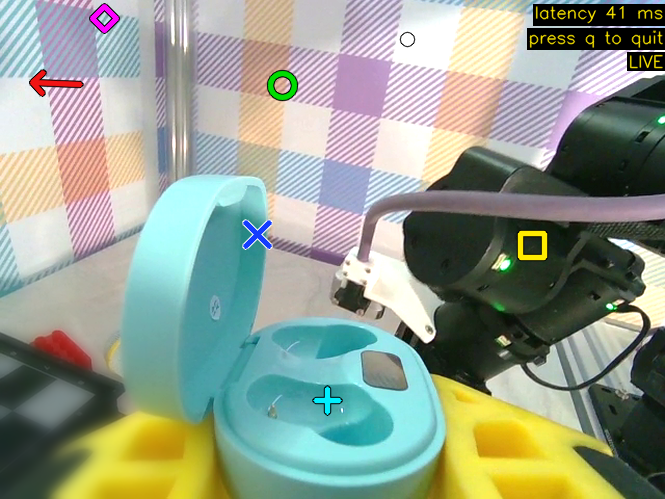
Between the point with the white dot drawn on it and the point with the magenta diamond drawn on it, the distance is 0.453 m.
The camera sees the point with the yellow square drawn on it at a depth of 0.174 m.
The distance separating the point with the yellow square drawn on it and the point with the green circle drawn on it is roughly 0.637 m.
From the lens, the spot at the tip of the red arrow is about 0.512 m away.
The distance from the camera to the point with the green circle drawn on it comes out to 0.717 m.
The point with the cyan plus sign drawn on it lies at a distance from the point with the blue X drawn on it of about 0.041 m.
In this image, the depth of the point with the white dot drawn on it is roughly 0.632 m.
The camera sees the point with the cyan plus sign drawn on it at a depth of 0.072 m.
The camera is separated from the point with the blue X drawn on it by 0.095 m.
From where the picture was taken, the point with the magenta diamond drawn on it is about 0.588 m away.
